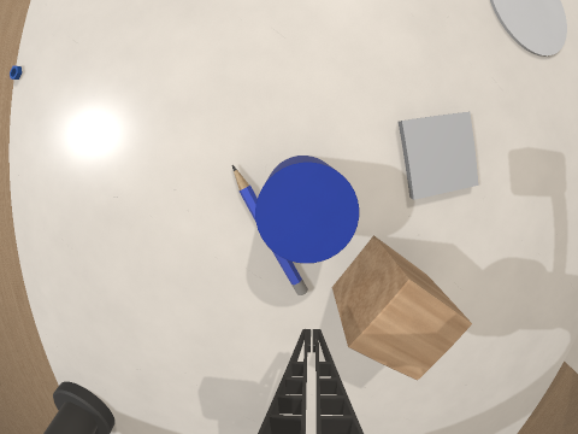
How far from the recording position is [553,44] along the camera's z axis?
17.5cm

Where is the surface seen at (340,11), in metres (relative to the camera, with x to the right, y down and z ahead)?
(0.034, -0.149, 0.185)

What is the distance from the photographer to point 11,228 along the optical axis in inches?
36.59

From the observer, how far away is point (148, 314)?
24.7 centimetres

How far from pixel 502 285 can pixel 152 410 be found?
0.402 metres

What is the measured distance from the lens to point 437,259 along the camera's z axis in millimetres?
232

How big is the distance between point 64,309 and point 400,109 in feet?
1.193

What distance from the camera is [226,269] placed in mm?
235

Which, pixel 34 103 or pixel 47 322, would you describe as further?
pixel 47 322

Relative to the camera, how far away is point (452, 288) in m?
0.240

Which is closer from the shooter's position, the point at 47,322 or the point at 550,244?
the point at 550,244

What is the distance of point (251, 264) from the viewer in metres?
0.234

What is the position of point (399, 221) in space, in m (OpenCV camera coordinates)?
(0.084, 0.003, 0.224)

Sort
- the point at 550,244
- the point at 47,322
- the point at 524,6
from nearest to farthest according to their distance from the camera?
the point at 524,6
the point at 550,244
the point at 47,322

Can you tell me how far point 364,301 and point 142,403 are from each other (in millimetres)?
289

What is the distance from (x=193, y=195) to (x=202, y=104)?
6.7 cm

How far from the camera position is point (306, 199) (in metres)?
0.154
